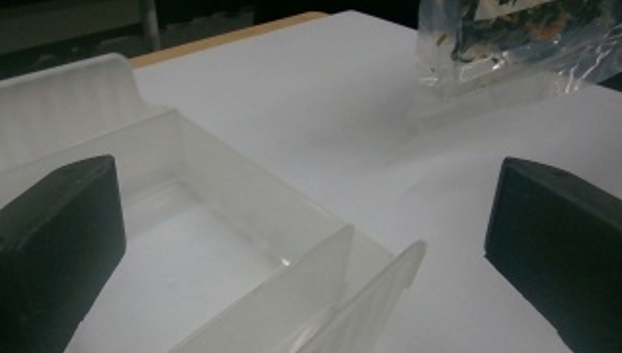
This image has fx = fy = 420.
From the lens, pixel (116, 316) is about 0.22 m away.
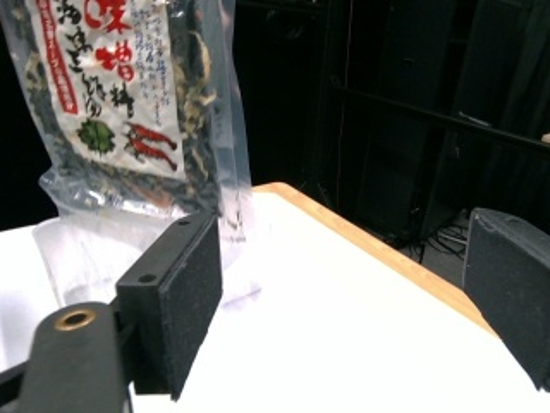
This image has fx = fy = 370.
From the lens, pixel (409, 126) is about 1.60 m away.
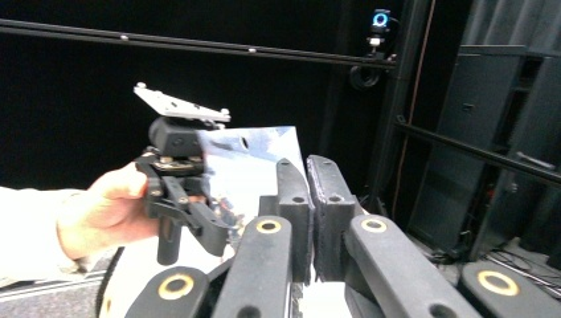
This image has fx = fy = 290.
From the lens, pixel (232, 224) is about 0.20 m away.
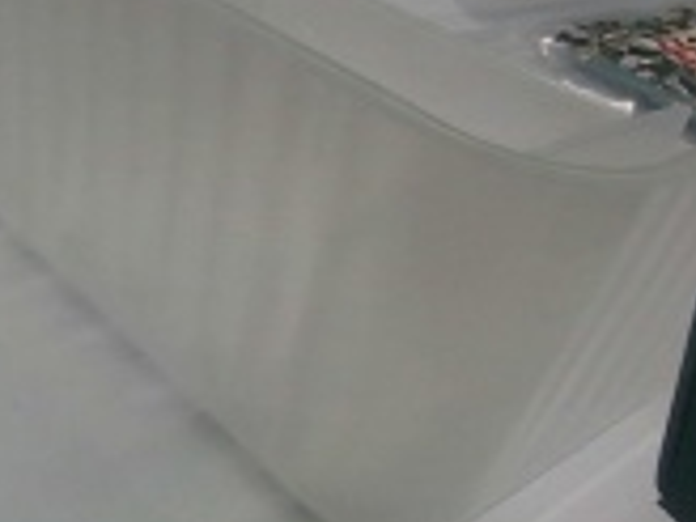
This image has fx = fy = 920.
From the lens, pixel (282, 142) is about 0.15 m away.
